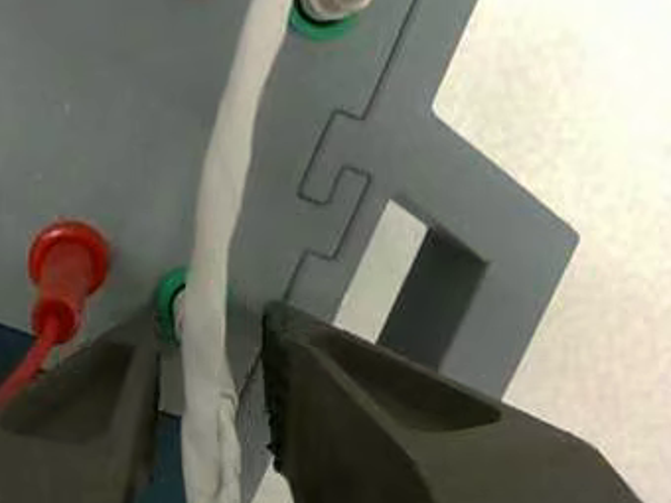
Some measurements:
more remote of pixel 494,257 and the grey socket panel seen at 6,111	pixel 494,257
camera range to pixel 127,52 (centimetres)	13.3
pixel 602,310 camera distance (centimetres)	26.8
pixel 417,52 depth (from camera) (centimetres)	14.6
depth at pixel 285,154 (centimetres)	14.4
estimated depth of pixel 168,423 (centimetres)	15.1
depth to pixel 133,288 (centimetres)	14.3
